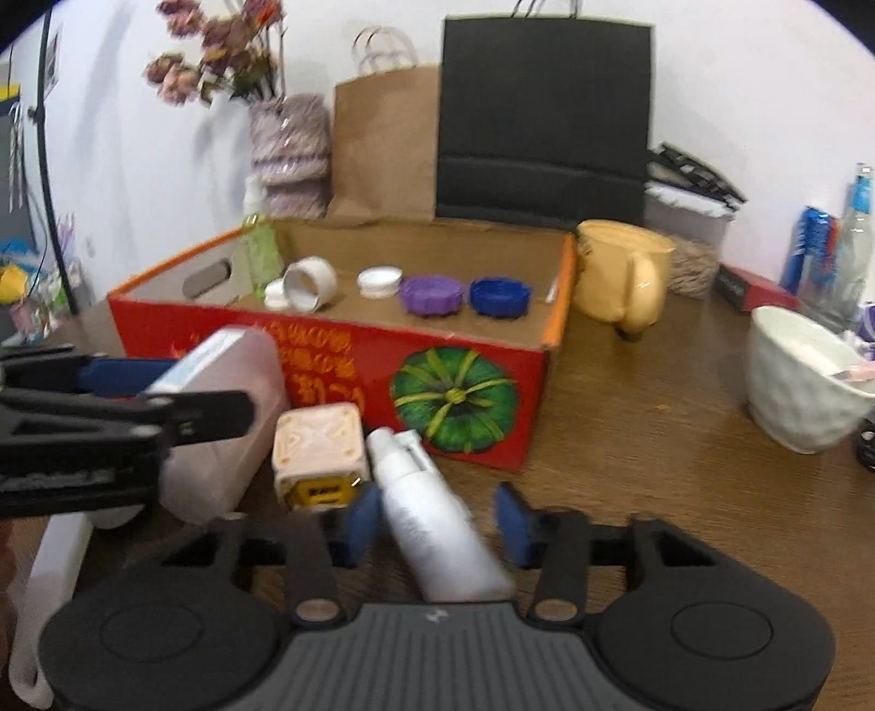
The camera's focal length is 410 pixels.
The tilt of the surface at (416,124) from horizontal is 80 degrees.
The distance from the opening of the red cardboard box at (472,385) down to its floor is 7 cm.
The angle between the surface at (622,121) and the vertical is 2 degrees.
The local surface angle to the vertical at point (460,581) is 79 degrees.
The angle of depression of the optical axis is 30 degrees.
